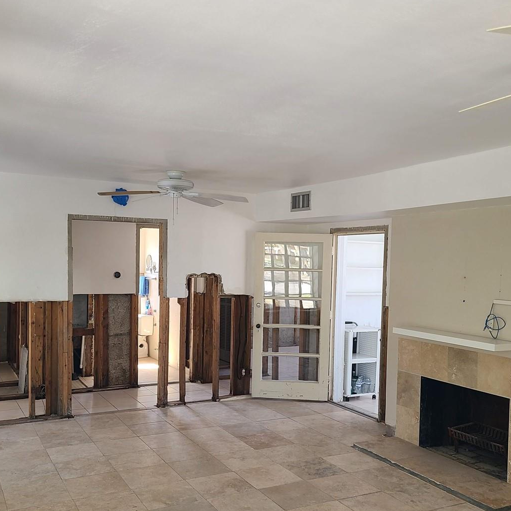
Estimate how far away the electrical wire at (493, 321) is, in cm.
469.3
